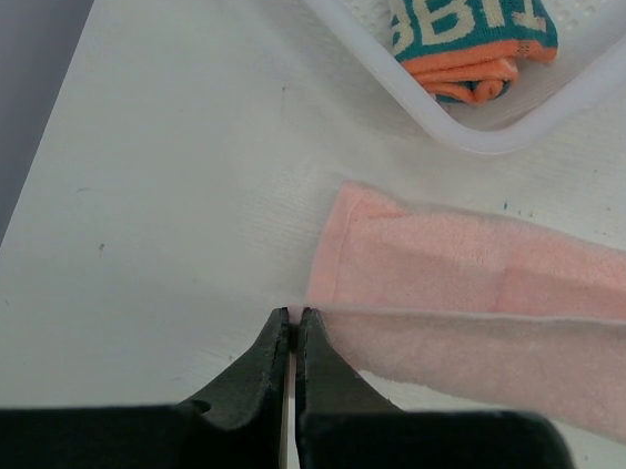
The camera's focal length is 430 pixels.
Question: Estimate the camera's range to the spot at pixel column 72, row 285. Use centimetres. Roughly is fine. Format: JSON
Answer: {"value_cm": 33}

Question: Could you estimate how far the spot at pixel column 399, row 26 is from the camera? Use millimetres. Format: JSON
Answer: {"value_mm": 284}

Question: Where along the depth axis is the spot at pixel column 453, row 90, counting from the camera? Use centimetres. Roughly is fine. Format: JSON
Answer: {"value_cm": 28}

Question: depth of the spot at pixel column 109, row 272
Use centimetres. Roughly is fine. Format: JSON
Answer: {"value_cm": 33}

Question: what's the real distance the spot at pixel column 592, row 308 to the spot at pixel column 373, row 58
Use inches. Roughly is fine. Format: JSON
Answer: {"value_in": 8}

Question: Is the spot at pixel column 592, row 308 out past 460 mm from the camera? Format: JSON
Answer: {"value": false}

